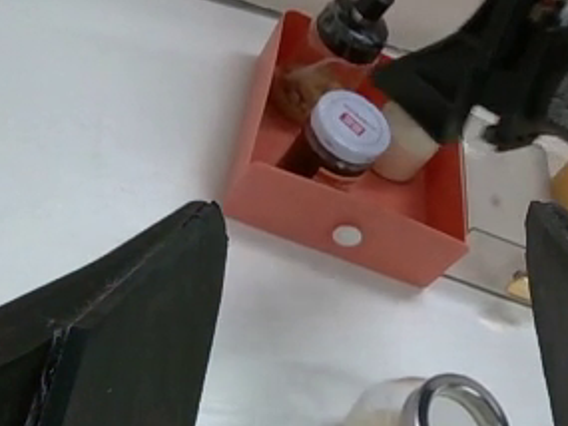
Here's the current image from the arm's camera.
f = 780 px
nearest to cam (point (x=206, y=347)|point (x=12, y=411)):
point (x=12, y=411)
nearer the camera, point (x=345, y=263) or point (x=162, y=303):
point (x=162, y=303)
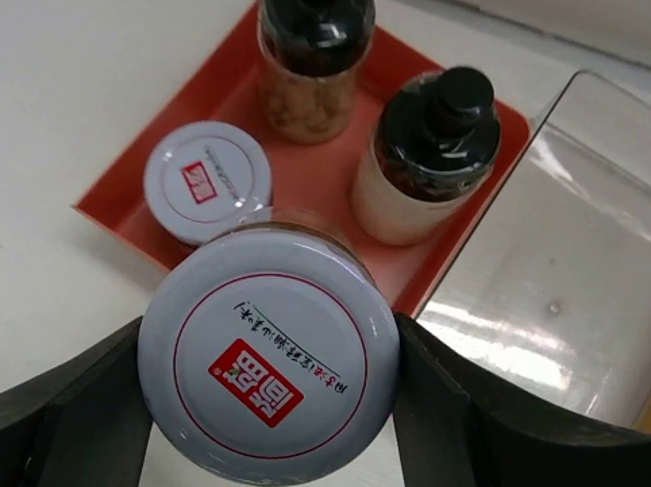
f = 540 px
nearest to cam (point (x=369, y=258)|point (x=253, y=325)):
point (x=253, y=325)
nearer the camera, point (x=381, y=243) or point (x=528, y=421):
point (x=528, y=421)
